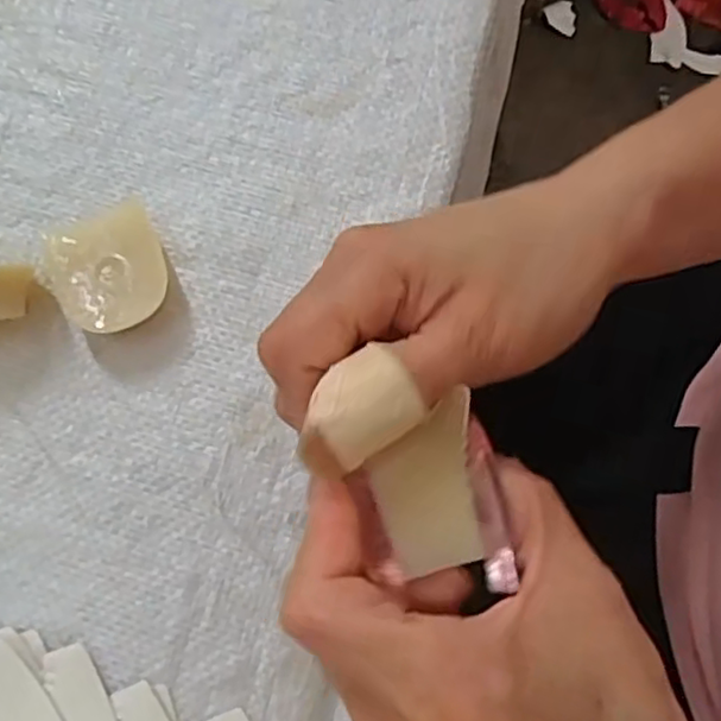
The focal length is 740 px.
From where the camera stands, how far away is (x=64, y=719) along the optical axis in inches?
9.24

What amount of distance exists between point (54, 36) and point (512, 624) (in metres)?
0.284

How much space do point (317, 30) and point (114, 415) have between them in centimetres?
17.4

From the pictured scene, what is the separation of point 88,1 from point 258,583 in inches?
9.56

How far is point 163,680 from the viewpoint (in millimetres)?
242

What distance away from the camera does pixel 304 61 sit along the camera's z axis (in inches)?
12.00

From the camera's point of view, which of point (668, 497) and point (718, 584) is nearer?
point (718, 584)

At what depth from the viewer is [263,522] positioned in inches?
10.14

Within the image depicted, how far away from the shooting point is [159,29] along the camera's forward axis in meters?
0.308

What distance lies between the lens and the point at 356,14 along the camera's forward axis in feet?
1.018

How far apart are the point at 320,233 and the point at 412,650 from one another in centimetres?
17.2

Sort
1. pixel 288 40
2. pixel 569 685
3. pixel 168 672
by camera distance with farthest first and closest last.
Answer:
pixel 288 40 → pixel 168 672 → pixel 569 685

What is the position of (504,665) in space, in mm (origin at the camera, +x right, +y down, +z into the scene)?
(31, 67, 161)

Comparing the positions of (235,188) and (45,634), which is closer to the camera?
(45,634)

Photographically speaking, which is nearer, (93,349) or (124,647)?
(124,647)

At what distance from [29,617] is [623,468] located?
25.7 centimetres

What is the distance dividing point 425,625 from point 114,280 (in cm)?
16.8

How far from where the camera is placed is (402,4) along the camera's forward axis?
31.3 cm

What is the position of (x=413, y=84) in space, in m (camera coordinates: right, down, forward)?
(0.021, -0.109, 0.303)

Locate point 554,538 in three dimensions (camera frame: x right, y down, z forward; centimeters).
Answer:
(5.0, 4.6, 19.1)

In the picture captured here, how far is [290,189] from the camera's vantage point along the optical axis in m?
0.291

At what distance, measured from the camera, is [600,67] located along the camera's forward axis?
1.129 metres

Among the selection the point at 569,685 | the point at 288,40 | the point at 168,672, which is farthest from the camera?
the point at 288,40
